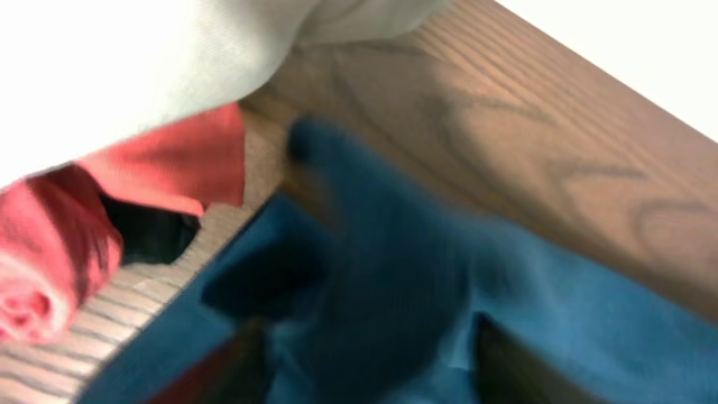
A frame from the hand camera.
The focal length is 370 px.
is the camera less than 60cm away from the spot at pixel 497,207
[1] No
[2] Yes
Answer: 2
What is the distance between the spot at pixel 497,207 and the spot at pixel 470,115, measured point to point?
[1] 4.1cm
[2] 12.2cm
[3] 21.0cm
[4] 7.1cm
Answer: 4
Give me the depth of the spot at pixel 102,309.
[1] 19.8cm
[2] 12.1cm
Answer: 1
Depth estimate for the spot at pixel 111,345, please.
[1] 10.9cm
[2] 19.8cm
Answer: 2
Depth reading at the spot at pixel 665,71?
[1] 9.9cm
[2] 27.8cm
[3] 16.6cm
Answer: 2
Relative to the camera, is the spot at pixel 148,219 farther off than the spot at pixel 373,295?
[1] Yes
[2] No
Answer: 2
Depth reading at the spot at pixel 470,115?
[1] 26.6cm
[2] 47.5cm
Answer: 1
